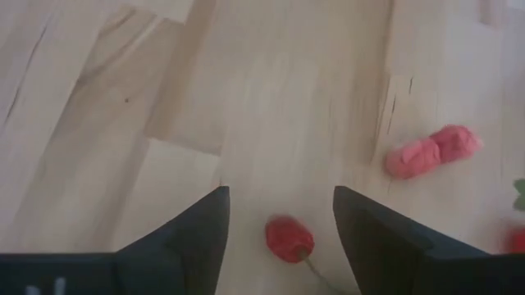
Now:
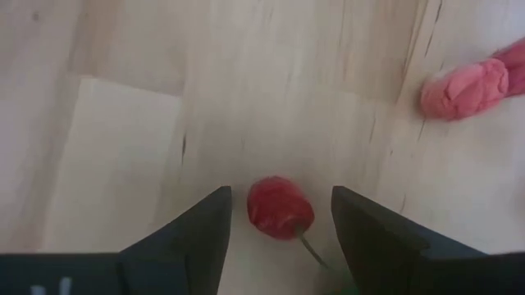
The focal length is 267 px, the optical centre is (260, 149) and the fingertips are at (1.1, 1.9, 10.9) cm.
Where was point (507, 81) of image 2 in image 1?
[438, 153]
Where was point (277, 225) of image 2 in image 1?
[287, 250]
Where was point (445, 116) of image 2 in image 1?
[402, 175]
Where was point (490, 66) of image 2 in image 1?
[426, 142]
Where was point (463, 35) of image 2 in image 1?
[411, 121]
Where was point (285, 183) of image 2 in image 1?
[292, 219]
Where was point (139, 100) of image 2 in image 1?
[190, 157]
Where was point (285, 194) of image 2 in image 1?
[293, 227]
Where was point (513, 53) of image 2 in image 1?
[440, 135]
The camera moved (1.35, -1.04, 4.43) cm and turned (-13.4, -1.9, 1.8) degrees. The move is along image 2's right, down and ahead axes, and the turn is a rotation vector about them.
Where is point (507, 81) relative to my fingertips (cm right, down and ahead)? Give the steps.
Match in image 1: (438, 153)
Lens distortion: small
Without the rotation = (438, 153) rotated by (13.4, 1.9, -1.8) degrees = (455, 83)
Parallax in x = 455 - 507 = -52 px
Pixels from centre = 455 - 260 = 195 px
Depth = (focal length × move right - pixels from centre × move ahead) / parallax = (267 × 1.35 - 195 × 4.43) / (-52) = (360.45 - 863.85) / (-52) = -503.4 / (-52) = 9.7 cm
Right of the camera = (x - centre x) × depth / focal length = (507 - 260) × 9.7 / 267 = 9.0 cm
Down from the camera = (y - centre y) × depth / focal length = (81 - 149) × 9.7 / 267 = -2.5 cm
From the fingertips = (right, down, depth) - fingertips = (9.0, -2.5, 9.7) - (1.1, 1.9, 10.9) = (7.9, -4.4, -1.2) cm
Between the fingers? no
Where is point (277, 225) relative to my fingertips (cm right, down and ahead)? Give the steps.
Match in image 1: (287, 250)
Lens distortion: small
Without the rotation = (287, 250) rotated by (13.4, 1.9, -1.8) degrees = (296, 183)
Parallax in y = 183 - 225 = -42 px
Pixels from centre = 183 - 149 = 34 px
Depth = (focal length × move down - pixels from centre × move ahead) / parallax = (267 × (-1.04) - 34 × 4.43) / (-42) = (-277.68 - 150.62) / (-42) = -428.3 / (-42) = 10.2 cm
Right of the camera = (x - centre x) × depth / focal length = (277 - 260) × 10.2 / 267 = 0.6 cm
Down from the camera = (y - centre y) × depth / focal length = (225 - 149) × 10.2 / 267 = 2.9 cm
From the fingertips = (right, down, depth) - fingertips = (0.6, 2.9, 10.2) - (1.1, 1.9, 10.9) = (-0.5, 1.0, -0.7) cm
Between the fingers? yes
